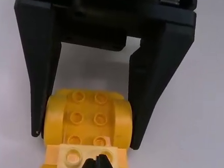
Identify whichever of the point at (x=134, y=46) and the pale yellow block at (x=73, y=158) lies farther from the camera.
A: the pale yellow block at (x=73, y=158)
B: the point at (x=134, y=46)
B
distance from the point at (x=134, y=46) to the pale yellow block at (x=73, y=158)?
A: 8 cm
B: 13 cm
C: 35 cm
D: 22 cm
B
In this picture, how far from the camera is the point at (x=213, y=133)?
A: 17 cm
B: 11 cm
A
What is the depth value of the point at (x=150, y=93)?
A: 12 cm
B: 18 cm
A
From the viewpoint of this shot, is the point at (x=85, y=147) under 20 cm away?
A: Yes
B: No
A
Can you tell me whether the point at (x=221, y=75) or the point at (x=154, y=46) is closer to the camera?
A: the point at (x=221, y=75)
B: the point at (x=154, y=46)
B
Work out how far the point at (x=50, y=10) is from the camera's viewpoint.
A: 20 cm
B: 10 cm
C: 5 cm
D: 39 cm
B
